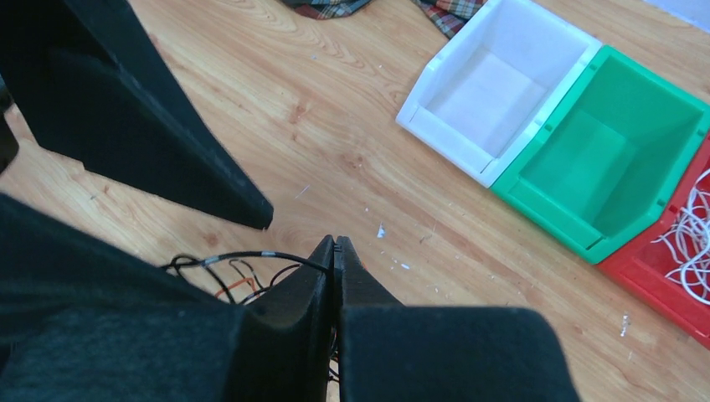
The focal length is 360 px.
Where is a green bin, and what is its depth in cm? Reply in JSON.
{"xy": [590, 179], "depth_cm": 39.5}
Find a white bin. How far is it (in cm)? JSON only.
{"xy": [496, 79], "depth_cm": 43.4}
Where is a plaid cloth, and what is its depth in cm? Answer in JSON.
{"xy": [455, 16], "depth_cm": 46.1}
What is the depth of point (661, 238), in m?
0.364
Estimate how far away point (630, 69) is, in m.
0.351
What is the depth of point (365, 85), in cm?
43.0
